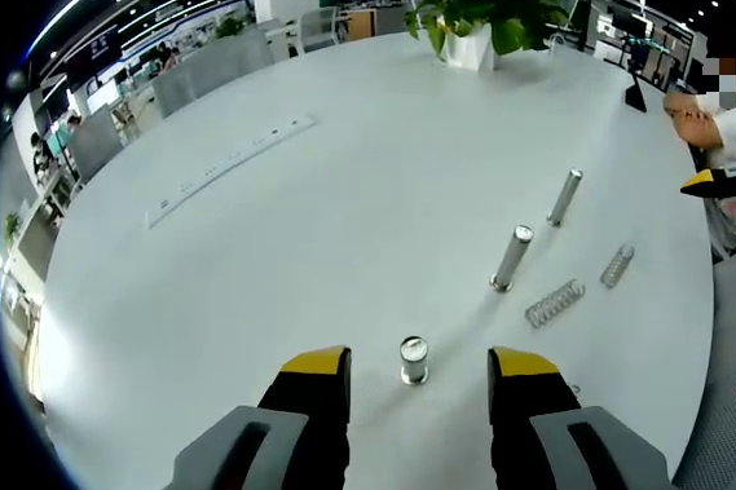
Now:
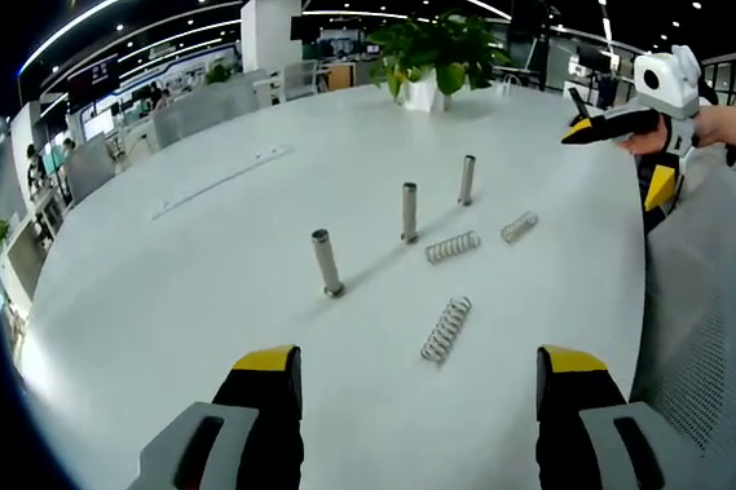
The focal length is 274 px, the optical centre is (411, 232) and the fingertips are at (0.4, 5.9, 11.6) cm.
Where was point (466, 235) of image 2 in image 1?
[568, 285]
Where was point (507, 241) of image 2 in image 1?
[608, 285]
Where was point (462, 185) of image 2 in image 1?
[557, 204]
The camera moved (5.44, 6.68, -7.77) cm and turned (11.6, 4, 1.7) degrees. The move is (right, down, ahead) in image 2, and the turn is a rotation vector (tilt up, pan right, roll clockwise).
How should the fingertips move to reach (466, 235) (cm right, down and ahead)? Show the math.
Match in image 1: (568, 285)
Lens distortion: noticeable, but triangulation still works here
Without the rotation = (568, 285) rotated by (-11.6, -4, -1.7) degrees = (554, 338)
Parallax in y = 338 - 235 = 103 px
Pixels from centre = 338 - 232 = 106 px
Depth = (focal length · move down - pixels from centre · move ahead) / parallax = (274 · 6.68 - 106 · (-7.77)) / 103 = (1830.32 - (-823.62)) / 103 = 2653.94 / 103 = 25.8 cm
Right of the camera = (x - centre x) · depth / focal length = (466 - 411) · 25.8 / 274 = 5.2 cm
Down from the camera = (y - centre y) · depth / focal length = (235 - 232) · 25.8 / 274 = 0.3 cm
From the fingertips = (right, down, depth) - fingertips = (5.2, 0.3, 25.8) - (0.4, 5.9, 11.6) = (4.8, -5.6, 14.2) cm
Between the fingers? no
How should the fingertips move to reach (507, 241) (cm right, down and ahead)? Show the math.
Match in image 1: (608, 285)
Lens distortion: too large to triangulate
Depth by eye ≈ 25.9 cm
Right of the camera ≈ 9.5 cm
Down from the camera ≈ 0.8 cm
From the fingertips = (right, down, depth) - fingertips = (9.5, 0.8, 25.9) - (0.4, 5.9, 11.6) = (9.1, -5.1, 14.3) cm
Between the fingers? no
